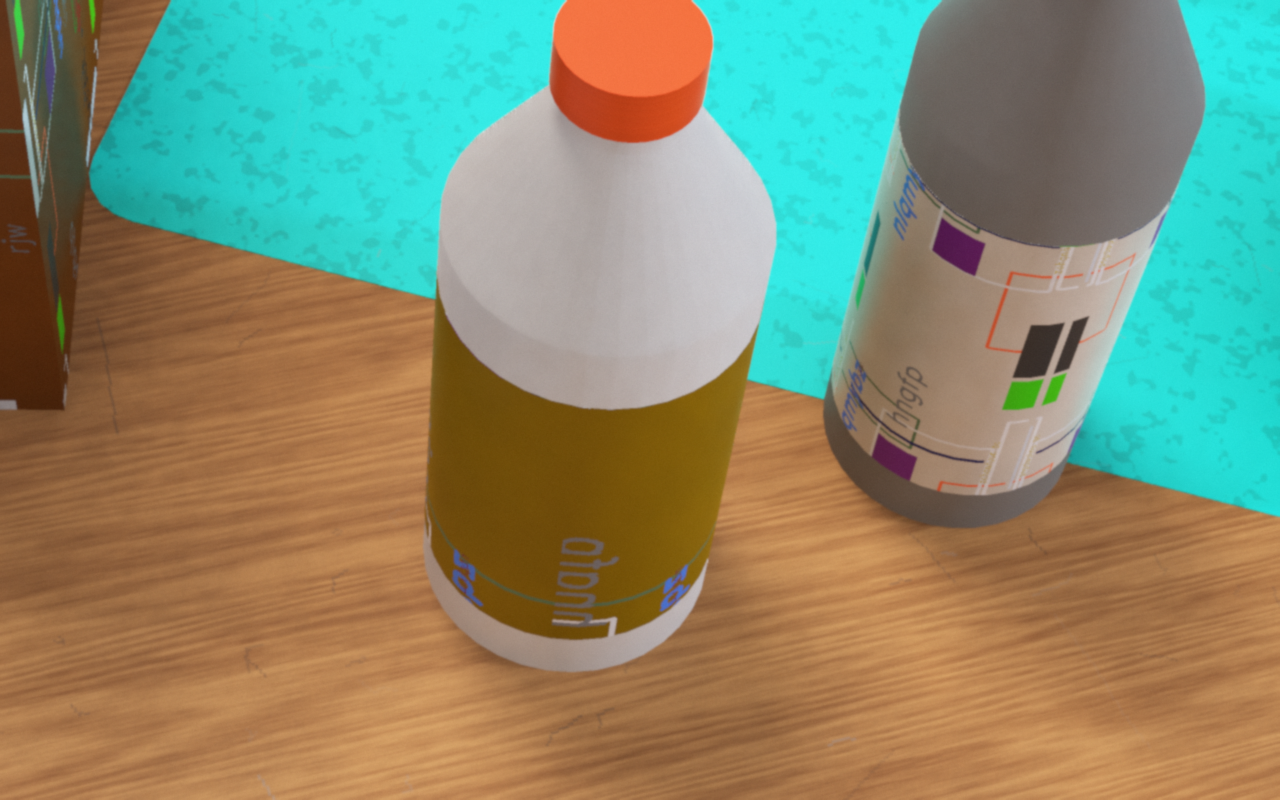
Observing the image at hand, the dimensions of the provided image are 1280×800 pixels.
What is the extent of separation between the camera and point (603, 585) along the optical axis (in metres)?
0.59

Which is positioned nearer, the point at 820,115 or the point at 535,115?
the point at 535,115

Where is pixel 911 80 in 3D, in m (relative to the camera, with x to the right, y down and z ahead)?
(0.058, -0.068, 0.569)

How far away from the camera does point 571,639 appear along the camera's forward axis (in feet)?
2.00

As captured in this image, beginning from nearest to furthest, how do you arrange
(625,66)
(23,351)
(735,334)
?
(625,66) < (735,334) < (23,351)

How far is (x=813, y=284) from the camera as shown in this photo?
696 millimetres

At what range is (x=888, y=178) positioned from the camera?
592 mm

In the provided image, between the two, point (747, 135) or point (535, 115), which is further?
point (747, 135)

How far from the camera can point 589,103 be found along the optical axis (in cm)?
49.3

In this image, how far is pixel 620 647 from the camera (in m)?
0.62

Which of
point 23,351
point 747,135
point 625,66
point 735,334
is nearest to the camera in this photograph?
point 625,66

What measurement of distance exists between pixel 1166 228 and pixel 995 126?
0.602 feet

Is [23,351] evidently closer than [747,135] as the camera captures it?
Yes

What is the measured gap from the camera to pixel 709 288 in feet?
1.72

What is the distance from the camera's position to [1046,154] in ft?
1.79

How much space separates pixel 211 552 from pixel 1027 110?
22.3cm

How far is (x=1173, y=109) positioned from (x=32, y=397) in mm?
281

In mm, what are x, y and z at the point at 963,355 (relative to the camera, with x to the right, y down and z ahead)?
(73, -10, 600)

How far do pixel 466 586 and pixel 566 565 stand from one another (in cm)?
3.5

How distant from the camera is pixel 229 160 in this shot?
0.70 metres

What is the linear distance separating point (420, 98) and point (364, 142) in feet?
0.07

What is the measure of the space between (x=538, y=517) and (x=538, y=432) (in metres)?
0.03

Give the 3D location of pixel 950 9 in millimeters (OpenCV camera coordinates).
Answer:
(66, -83, 562)
